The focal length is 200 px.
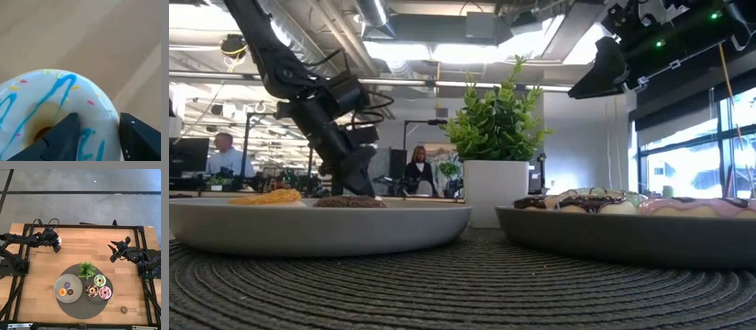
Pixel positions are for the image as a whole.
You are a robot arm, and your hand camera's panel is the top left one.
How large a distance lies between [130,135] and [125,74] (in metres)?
0.060

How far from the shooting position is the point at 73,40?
146mm

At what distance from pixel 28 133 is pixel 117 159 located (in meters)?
0.046

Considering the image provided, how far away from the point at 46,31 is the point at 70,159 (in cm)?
10.0

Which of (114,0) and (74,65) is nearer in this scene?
(74,65)

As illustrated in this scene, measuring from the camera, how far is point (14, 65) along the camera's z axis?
0.137 m

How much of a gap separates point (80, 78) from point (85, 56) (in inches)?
1.57

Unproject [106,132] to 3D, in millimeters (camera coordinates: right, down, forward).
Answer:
(13, 25, 97)

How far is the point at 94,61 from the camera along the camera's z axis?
0.461 feet

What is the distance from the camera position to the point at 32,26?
0.149 meters

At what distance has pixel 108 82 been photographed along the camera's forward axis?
135 mm

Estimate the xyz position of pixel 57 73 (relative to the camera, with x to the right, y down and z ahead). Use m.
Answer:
(-0.012, -0.004, 0.106)

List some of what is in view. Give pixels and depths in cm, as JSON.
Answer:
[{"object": "white-iced donut", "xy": [21, 126], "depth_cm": 9.8}]

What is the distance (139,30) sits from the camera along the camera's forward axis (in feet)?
0.497

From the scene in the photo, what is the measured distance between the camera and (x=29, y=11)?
154mm

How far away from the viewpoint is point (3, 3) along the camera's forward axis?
0.156 metres

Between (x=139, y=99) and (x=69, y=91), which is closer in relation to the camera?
(x=69, y=91)
